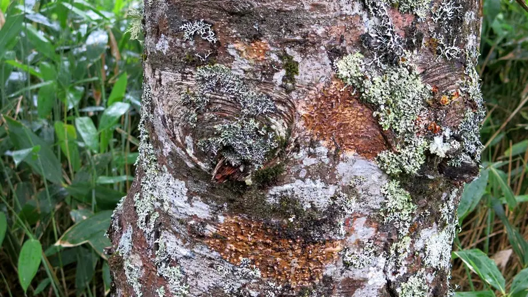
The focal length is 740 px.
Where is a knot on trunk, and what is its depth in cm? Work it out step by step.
Location: (228, 122)
Edges: (162, 103), (287, 139)
Apparent span = sqrt((287 - 162)^2 + (139 - 103)^2) = 130 px
True span: about 10.9 cm
Distance from the camera = focal length * true span / apparent span = 740 * 10.9 / 130 = 62.0 cm
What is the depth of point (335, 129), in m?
0.640
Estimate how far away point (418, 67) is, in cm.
65.1
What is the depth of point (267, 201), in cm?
64.5
